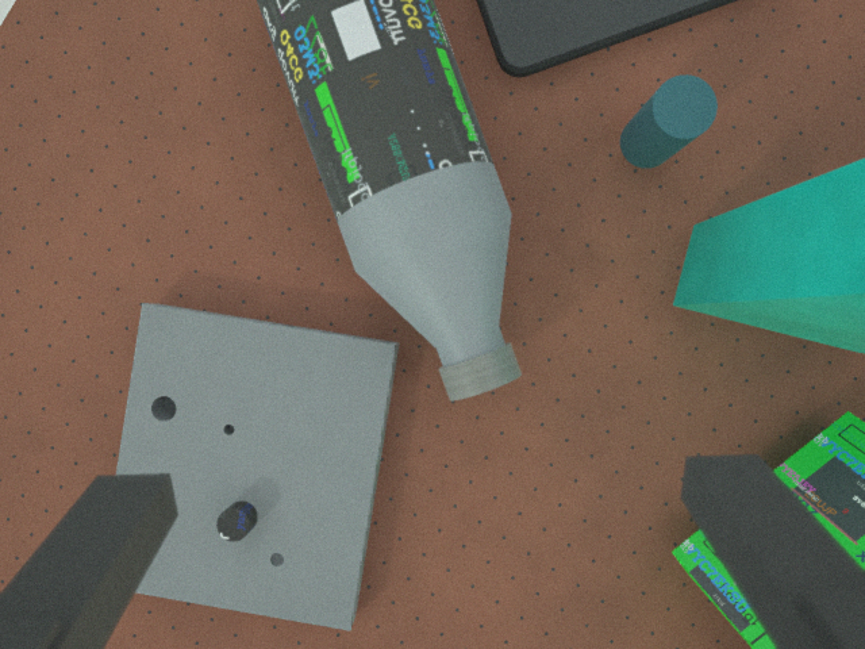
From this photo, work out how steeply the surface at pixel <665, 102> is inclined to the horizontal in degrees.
0

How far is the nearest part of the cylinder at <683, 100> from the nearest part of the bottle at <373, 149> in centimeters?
5.9

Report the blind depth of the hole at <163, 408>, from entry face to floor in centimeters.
1.3

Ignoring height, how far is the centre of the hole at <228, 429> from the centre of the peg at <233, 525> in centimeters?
3.8

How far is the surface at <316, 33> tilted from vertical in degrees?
66

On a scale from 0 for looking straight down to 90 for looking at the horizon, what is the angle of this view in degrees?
2

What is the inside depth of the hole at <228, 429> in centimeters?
0.7

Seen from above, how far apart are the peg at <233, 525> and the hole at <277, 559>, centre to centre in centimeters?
2.4

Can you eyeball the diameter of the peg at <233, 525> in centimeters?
1.4

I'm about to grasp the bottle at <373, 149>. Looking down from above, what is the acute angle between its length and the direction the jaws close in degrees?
72

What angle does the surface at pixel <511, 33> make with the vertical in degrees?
90

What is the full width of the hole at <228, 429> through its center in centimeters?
0.5

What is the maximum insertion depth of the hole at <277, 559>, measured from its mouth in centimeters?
0.3

